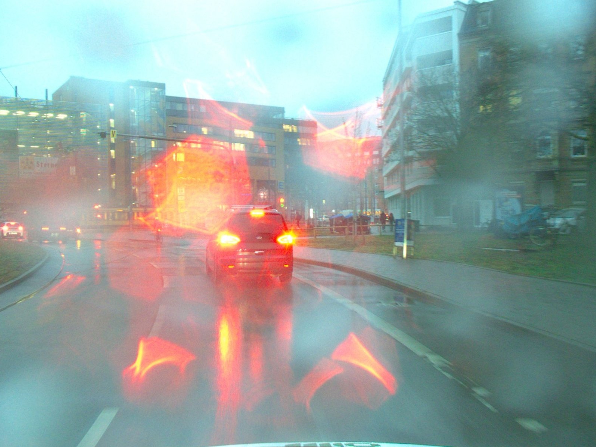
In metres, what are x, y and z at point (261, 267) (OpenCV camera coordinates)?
(-0.80, 0.92, 13.25)

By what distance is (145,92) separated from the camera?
30.8 m

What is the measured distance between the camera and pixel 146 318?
9474mm

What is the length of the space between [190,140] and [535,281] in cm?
3744

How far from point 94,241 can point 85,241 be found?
0.88 meters

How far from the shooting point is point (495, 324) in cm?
925

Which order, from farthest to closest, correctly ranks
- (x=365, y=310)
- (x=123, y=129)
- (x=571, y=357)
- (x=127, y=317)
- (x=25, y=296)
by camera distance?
1. (x=123, y=129)
2. (x=25, y=296)
3. (x=365, y=310)
4. (x=127, y=317)
5. (x=571, y=357)

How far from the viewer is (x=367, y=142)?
27.6 metres

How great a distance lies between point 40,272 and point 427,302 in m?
11.5

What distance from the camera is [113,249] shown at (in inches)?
2656

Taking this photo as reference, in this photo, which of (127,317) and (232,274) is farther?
(232,274)

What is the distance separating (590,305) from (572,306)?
1.02ft

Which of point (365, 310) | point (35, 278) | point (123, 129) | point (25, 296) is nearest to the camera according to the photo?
point (365, 310)

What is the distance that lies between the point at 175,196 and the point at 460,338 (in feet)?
134

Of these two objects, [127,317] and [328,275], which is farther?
[328,275]

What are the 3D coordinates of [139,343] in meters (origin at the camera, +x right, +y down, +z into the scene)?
(-1.98, 1.43, 7.55)

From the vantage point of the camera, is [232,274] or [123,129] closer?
[232,274]

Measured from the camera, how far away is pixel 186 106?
46523 millimetres

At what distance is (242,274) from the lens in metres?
13.2

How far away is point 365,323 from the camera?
30.6ft

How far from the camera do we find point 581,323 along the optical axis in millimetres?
8292

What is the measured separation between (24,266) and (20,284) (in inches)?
225

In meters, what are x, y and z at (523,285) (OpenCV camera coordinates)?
(4.64, 1.22, 12.34)
